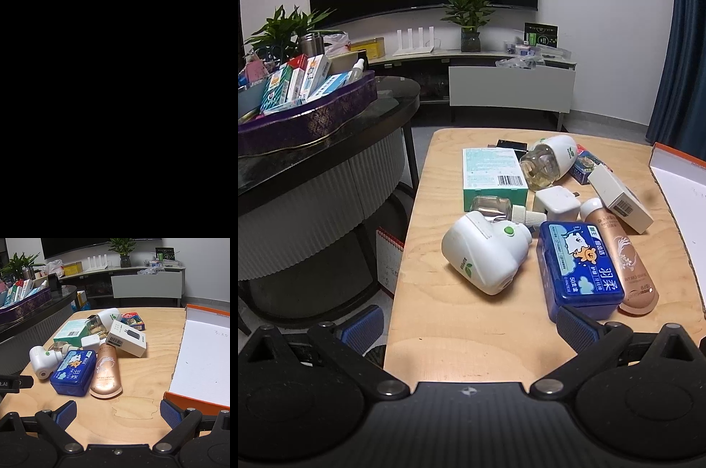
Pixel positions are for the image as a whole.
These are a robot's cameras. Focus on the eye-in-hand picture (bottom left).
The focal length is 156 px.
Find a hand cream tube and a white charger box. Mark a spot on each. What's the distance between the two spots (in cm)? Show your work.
Hand cream tube: at (106, 371), depth ~ 25.4 cm
White charger box: at (127, 339), depth ~ 28.0 cm
Difference across the image ~ 6.8 cm
Depth difference = 28.0 - 25.4 = 2.6 cm
Straight-line distance = sqrt(difference across the image**2 + depth difference**2) = sqrt(6.8**2 + 2.6**2) = 7.3 cm
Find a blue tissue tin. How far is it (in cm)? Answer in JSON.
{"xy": [73, 372], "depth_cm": 24.1}
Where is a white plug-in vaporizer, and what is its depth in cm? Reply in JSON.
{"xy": [41, 360], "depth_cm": 26.4}
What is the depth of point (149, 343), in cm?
33.9
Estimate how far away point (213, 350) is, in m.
0.292
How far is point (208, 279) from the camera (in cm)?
132.3
